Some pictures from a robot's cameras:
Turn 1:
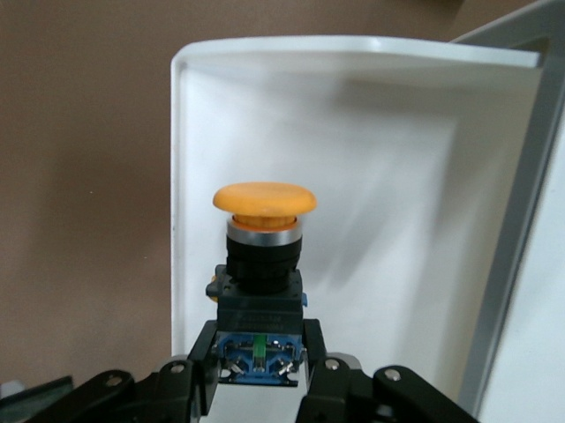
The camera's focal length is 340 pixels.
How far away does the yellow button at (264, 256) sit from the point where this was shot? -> Roughly 12.9 centimetres.
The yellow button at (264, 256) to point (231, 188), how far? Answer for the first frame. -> Roughly 3.2 centimetres.
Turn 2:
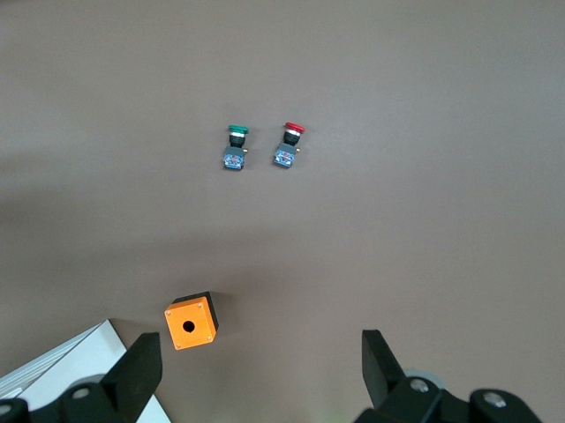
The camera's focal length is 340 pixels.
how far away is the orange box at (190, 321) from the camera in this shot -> Roughly 63.0 centimetres.
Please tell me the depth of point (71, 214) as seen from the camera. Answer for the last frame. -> Roughly 66.0 centimetres.
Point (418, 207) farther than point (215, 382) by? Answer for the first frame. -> Roughly 2.8 centimetres.
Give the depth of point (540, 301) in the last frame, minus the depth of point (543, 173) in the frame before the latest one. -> 57.2 centimetres.
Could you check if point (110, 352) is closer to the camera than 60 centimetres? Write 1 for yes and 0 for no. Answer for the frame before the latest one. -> 1
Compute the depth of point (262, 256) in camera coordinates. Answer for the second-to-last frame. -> Roughly 12.8 centimetres.
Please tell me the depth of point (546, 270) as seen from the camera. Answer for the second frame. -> Roughly 67.3 centimetres.
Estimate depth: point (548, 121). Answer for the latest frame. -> Roughly 64.1 centimetres.
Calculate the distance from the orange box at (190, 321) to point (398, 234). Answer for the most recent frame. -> Roughly 42.9 centimetres.
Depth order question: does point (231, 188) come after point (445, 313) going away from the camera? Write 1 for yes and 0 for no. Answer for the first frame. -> 0
